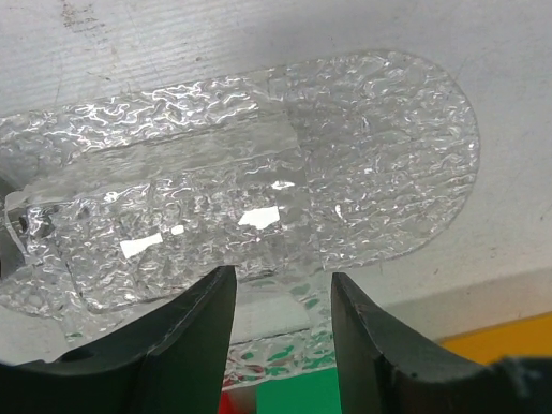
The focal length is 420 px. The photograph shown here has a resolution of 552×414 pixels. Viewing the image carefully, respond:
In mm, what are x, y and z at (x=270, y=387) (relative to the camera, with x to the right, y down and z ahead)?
(-3, 116, 265)

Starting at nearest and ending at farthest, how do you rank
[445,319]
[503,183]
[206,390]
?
[206,390] < [503,183] < [445,319]

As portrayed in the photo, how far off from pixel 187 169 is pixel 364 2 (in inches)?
4.75

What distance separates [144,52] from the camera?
0.207 meters

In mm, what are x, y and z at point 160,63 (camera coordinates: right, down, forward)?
(-55, -69, 209)

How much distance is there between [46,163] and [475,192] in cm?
23.3

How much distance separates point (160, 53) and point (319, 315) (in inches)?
6.77

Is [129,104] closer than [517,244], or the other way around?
[129,104]

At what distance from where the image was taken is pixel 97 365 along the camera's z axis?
65mm

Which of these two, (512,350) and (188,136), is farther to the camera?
(512,350)

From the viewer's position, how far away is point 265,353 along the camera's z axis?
26.5 centimetres

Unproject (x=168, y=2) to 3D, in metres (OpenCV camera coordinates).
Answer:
(-0.049, -0.094, 0.201)

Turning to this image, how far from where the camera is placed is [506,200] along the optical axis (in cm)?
24.1

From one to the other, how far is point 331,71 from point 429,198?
0.296ft

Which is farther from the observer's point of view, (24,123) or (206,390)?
(24,123)

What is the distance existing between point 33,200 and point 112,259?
0.050 m

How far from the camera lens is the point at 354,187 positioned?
0.233 m

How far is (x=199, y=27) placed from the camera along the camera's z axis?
20.5 cm

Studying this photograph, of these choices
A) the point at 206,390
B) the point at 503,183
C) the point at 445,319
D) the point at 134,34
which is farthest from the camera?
the point at 445,319

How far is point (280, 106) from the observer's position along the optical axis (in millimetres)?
218

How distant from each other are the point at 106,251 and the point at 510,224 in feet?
0.775

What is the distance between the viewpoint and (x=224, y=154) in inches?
8.81

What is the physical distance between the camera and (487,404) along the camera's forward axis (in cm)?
3.3
